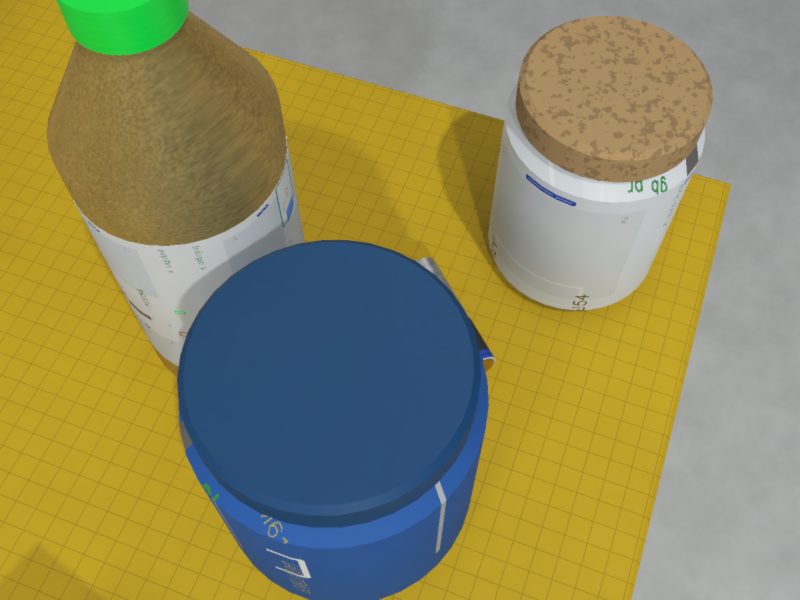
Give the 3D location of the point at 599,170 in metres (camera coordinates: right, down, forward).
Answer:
(0.062, -0.041, 0.282)

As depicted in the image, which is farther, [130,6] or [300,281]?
[300,281]

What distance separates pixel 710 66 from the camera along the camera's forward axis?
1.37m

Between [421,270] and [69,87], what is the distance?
10.5 cm

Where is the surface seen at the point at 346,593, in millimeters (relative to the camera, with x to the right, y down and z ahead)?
(-17, 93, 284)

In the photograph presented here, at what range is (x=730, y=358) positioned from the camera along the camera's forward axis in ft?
3.71

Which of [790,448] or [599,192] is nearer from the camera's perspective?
[599,192]

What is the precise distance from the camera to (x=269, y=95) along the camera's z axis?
25.4 cm

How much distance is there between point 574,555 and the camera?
1.024 ft

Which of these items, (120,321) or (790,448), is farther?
(790,448)

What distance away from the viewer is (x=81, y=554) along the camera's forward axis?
1.027 ft

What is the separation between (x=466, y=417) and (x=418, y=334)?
2.7 cm

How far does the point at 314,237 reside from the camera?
14.87 inches

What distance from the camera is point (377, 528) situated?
235 mm

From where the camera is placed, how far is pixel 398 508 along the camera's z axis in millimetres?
231

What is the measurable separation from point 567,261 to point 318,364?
122 millimetres

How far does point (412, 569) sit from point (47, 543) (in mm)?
131

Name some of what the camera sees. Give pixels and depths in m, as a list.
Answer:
- jar (595, 159): 0.278 m
